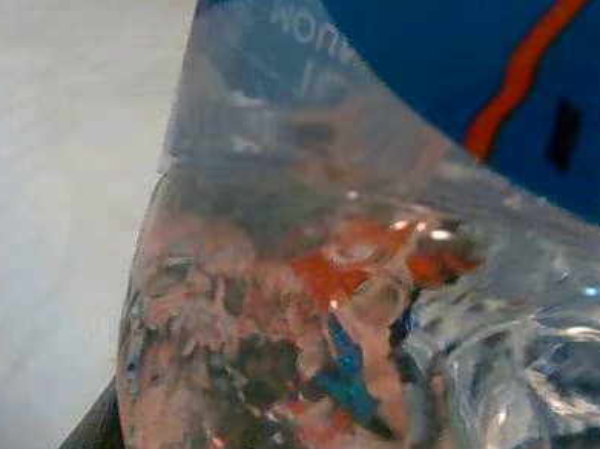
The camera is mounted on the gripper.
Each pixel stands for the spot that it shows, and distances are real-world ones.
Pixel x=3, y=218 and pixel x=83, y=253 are 58 mm apart.
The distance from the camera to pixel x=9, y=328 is 286 mm.
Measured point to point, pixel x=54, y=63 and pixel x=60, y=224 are 227 mm apart.
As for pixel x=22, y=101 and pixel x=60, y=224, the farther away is pixel x=22, y=101.
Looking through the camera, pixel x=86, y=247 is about 326 mm away.
